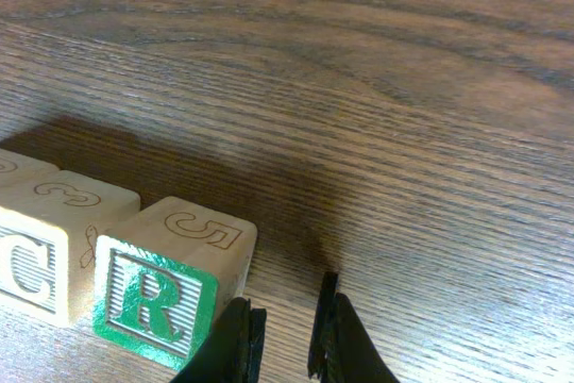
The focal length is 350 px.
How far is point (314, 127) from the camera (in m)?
0.088
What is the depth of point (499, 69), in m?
0.074
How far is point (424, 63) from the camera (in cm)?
7.8
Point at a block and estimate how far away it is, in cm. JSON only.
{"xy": [40, 218], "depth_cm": 8.1}
